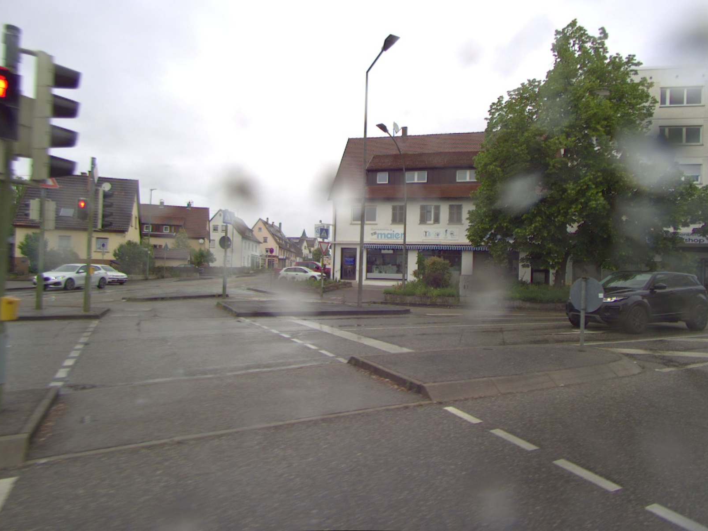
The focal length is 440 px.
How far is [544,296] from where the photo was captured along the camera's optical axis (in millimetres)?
20671

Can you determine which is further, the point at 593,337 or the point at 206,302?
the point at 206,302

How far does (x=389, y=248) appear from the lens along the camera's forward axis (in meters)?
40.8

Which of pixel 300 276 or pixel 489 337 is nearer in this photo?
pixel 489 337

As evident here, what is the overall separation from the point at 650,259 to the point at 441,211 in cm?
1359

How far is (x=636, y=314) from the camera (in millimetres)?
11345

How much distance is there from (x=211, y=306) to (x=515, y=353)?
1049 cm

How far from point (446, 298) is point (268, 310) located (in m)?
11.0

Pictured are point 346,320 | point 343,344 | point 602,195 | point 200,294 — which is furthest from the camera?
point 602,195

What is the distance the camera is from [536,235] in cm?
2150

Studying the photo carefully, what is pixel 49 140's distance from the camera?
12.9ft

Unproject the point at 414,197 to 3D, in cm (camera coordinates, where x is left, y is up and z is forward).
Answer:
(-462, 503, 3339)

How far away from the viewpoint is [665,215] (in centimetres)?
1975

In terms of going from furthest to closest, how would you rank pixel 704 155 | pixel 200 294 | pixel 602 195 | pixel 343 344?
pixel 704 155
pixel 602 195
pixel 200 294
pixel 343 344

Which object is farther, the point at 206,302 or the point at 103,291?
the point at 103,291

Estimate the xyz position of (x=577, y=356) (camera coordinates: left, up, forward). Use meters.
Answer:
(-3.48, -1.37, 6.79)

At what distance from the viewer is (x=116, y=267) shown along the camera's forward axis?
39056 mm

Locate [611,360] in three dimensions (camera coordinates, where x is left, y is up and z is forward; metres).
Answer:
(-3.93, -1.41, 6.67)

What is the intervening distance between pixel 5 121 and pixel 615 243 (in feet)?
78.2

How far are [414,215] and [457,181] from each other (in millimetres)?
4061

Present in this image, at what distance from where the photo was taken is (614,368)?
6.59 metres

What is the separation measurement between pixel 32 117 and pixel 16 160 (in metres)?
0.42

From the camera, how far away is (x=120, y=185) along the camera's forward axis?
4545cm
